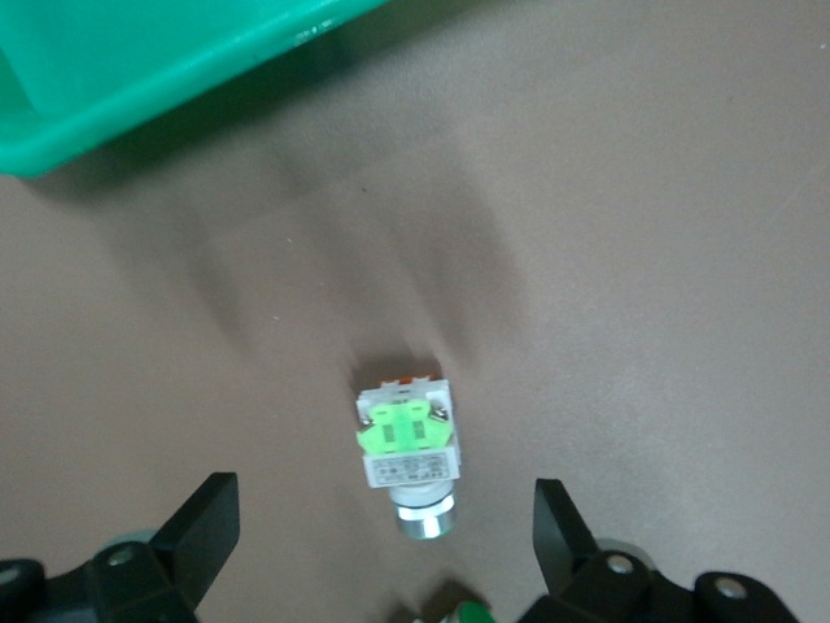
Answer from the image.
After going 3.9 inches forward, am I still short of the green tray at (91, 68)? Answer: No.
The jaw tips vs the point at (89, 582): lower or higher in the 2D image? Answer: The jaw tips are higher in the 2D image.
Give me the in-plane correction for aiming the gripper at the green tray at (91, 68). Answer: Slide 5 inches to the left and 6 inches up.
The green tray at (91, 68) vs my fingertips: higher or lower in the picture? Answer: The green tray at (91, 68) is higher in the picture.
